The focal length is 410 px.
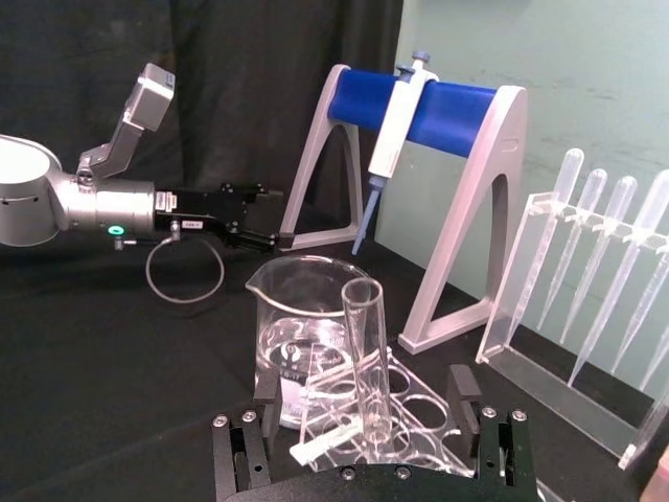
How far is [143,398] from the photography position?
1.129 ft

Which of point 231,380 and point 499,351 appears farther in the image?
point 499,351

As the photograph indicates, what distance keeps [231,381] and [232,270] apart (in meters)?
0.213

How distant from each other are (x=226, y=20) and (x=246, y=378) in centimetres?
68.6

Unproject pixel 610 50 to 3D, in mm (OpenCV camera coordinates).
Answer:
(427, -310, 627)

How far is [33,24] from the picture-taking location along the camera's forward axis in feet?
2.075

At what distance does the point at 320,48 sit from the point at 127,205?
0.638 metres

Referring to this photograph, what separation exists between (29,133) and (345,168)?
0.625 metres

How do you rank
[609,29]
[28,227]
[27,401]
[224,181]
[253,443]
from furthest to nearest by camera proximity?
[224,181]
[609,29]
[28,227]
[27,401]
[253,443]

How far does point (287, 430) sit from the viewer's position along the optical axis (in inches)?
13.02

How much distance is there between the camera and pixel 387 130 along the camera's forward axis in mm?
451

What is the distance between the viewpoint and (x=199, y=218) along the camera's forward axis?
43.7 cm

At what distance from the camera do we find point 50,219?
0.396 metres

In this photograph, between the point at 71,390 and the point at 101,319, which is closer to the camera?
the point at 71,390

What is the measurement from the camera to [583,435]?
362mm

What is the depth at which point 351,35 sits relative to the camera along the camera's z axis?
34.81 inches

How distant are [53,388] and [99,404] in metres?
0.046

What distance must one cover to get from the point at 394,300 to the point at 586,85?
1.588ft

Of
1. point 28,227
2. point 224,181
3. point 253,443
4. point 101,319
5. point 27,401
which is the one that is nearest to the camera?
point 253,443

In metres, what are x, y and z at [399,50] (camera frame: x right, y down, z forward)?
(0.153, -0.465, 0.945)

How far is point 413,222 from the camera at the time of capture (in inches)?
40.04

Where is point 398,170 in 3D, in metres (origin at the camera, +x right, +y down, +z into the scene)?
(0.162, -0.201, 1.024)
